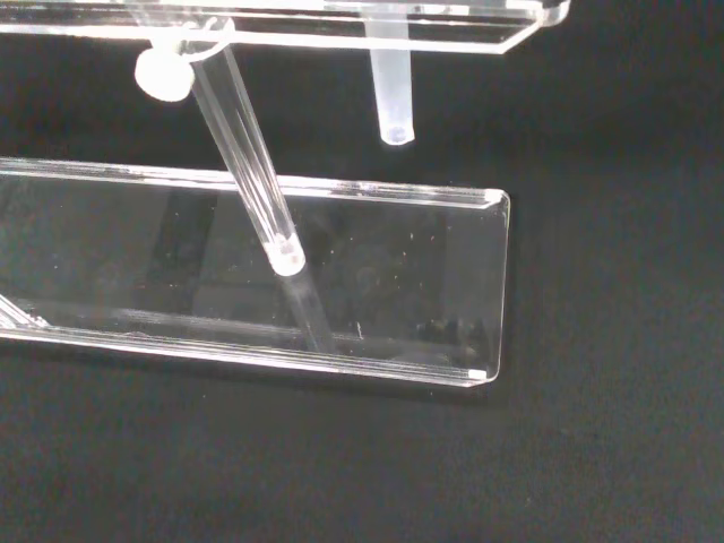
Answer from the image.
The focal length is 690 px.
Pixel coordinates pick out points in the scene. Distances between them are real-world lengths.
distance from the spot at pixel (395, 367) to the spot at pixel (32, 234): 18.9 centimeters.
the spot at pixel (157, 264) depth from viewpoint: 32.3 centimeters.
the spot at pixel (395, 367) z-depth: 28.9 centimeters.
